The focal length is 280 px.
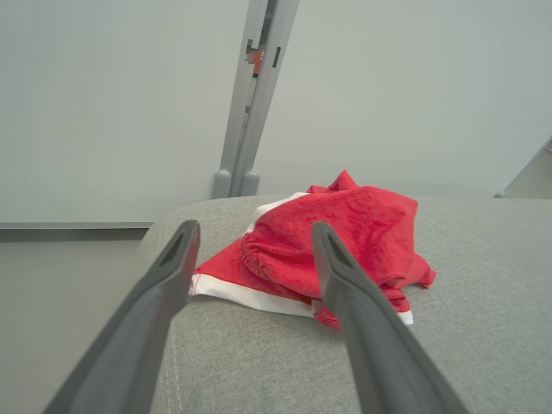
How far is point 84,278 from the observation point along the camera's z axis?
570 mm

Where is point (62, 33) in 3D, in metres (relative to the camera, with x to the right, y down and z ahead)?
(-0.320, -0.263, 0.382)

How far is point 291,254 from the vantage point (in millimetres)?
209

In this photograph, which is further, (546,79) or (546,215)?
(546,79)

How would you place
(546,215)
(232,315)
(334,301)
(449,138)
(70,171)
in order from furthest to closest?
(449,138), (546,215), (70,171), (232,315), (334,301)

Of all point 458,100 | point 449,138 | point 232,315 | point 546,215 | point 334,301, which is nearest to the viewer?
point 334,301

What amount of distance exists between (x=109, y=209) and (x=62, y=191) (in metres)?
0.097

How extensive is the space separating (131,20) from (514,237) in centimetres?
66.8

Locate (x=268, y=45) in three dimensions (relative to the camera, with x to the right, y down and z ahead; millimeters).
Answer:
(-14, -293, 507)

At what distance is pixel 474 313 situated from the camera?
0.295m

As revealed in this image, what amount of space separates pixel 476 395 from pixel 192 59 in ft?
1.830

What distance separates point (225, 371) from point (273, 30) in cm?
52.0

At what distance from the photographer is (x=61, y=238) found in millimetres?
627

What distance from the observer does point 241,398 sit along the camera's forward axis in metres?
0.191

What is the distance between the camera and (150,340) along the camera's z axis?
6.6 cm

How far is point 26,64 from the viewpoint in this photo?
0.386 m

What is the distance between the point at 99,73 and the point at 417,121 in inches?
27.62

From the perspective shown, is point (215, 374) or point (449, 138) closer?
point (215, 374)

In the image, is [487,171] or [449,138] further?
[487,171]

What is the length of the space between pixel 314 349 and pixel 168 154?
0.478 meters

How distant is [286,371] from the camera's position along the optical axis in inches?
8.16

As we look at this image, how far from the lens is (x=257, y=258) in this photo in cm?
22.0

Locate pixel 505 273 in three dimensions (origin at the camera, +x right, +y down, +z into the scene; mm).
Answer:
(277, 81, 363)
